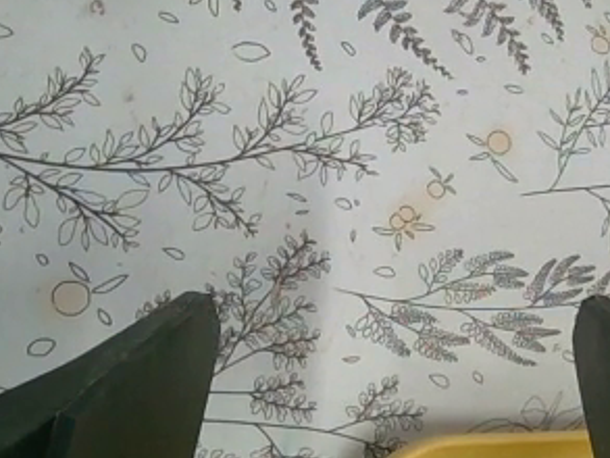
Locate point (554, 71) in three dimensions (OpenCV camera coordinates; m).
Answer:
(0.083, -0.052, 0.261)

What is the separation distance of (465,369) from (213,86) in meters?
0.111

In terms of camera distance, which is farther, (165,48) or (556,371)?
(556,371)

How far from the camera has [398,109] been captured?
0.243 meters

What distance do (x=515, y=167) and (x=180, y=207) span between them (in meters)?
0.106

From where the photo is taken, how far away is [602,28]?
0.879 feet

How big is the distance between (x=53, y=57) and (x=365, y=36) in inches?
3.42

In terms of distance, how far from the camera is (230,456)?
22.1cm

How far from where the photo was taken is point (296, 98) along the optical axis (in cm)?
23.3

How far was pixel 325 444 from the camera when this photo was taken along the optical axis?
0.751ft

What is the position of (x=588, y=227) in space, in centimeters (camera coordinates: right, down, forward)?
(9.4, 0.0, 26.1)

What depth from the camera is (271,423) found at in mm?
225

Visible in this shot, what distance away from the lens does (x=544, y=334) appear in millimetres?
253

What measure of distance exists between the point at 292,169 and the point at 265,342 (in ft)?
0.160

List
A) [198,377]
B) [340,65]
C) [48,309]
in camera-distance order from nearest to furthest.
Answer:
[198,377]
[48,309]
[340,65]

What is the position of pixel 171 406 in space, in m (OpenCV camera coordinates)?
(-0.019, 0.027, 0.125)

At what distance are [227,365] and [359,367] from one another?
0.038m

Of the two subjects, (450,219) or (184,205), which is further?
(450,219)

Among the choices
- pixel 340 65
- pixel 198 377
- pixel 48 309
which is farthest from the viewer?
pixel 340 65

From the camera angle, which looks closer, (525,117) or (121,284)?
(121,284)

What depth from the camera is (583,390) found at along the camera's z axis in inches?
5.48

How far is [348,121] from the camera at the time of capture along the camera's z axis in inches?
9.34

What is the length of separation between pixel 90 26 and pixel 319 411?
0.394 ft
